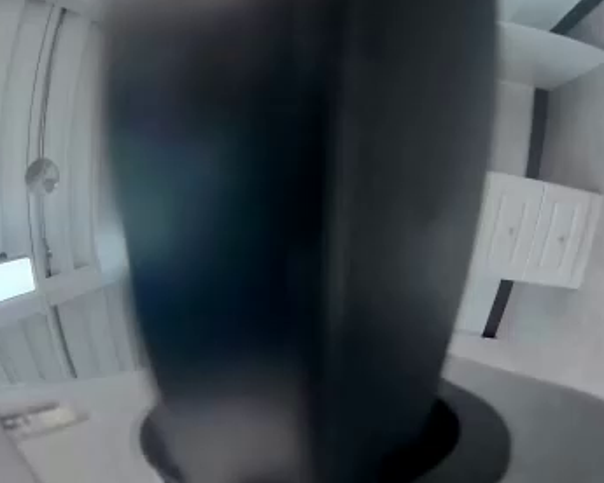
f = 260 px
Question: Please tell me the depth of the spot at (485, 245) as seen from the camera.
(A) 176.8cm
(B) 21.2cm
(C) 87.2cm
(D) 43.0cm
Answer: (C) 87.2cm

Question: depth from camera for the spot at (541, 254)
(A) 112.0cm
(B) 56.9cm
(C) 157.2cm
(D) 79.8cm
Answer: (D) 79.8cm

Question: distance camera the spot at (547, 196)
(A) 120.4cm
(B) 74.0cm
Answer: (B) 74.0cm

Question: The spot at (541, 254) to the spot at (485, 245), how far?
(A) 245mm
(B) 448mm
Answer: (A) 245mm

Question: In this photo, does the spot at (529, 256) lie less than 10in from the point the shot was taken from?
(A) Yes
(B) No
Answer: (B) No

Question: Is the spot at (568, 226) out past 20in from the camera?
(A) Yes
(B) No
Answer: (A) Yes

